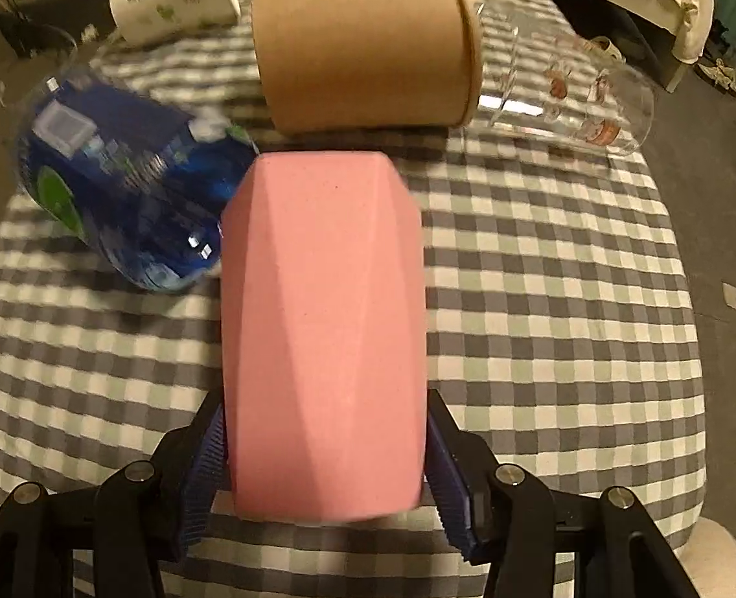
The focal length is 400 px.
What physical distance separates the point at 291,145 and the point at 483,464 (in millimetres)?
163

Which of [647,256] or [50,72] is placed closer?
[647,256]

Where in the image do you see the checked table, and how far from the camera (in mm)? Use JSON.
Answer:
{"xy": [551, 311], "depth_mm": 159}

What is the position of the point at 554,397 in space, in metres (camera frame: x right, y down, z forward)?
(0.076, 0.039, 0.146)

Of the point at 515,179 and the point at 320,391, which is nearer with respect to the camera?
the point at 320,391

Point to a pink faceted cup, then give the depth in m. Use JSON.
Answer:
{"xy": [325, 337], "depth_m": 0.089}

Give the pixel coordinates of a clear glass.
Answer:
[565, 84]

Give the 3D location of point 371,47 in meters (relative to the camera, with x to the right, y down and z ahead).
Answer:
(0.004, -0.095, 0.131)

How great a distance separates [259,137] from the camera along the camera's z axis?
0.606ft

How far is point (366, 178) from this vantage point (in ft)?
0.32

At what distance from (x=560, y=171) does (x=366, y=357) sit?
16.5 cm

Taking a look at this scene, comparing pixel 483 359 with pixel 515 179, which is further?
pixel 515 179

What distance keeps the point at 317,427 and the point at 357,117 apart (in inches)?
5.11

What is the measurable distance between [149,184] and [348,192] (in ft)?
0.19

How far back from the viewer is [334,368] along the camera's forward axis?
0.09 m

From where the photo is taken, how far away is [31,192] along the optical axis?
0.12m

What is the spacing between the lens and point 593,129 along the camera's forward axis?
0.16 m

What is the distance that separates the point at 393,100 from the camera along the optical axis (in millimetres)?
150

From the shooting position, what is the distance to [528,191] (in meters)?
0.18

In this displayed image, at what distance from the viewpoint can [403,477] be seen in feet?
0.30
